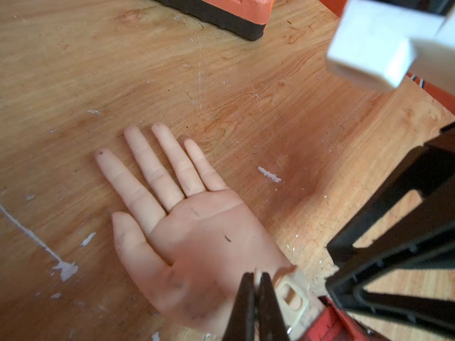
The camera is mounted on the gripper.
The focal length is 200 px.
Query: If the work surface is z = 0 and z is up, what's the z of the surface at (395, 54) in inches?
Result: 5.8 in
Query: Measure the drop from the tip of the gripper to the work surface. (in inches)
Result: 3.0 in
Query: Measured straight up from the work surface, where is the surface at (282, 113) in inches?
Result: 0.0 in
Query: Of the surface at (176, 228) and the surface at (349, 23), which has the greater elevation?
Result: The surface at (349, 23)
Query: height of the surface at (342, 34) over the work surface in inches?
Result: 5.5 in
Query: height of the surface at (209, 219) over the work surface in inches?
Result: 0.7 in
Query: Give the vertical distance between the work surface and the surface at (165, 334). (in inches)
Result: 0.0 in
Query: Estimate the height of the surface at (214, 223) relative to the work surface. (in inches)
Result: 0.7 in
